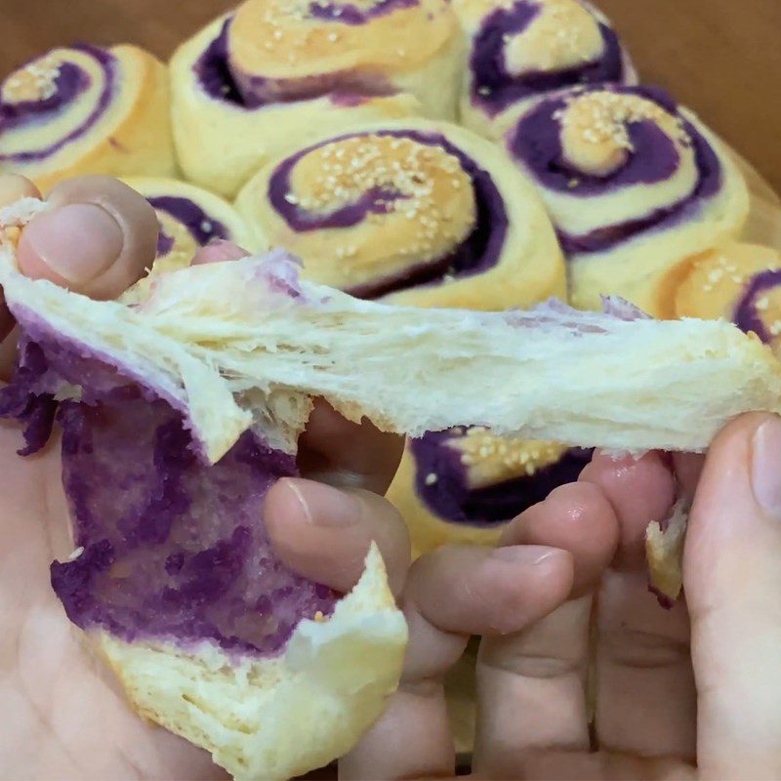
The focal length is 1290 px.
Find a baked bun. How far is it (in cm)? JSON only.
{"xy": [409, 217], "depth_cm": 28.8}
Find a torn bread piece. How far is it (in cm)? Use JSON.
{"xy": [668, 553], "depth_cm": 20.4}
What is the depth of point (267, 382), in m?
0.187
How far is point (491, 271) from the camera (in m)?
0.293
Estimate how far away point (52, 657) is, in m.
0.218
